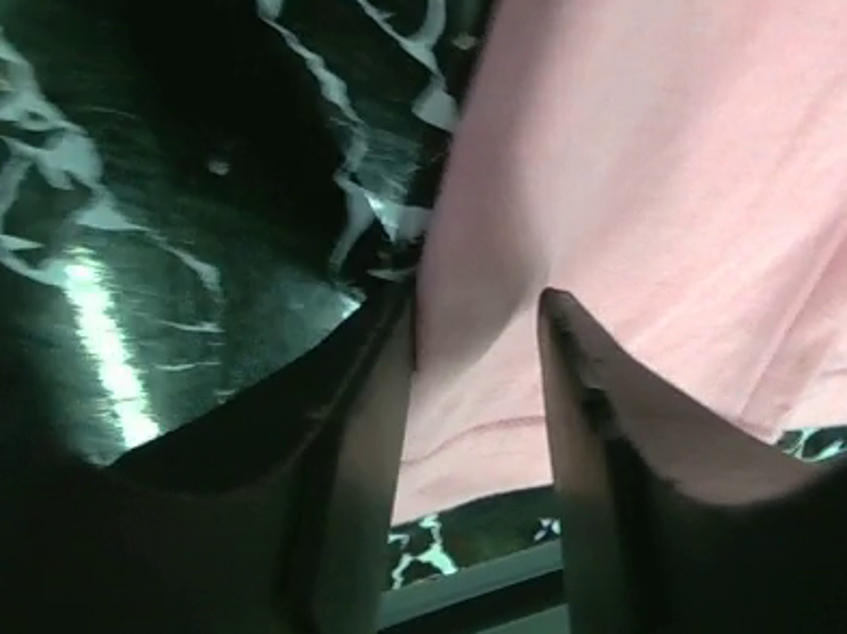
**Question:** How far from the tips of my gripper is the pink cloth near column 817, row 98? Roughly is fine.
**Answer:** 7 cm

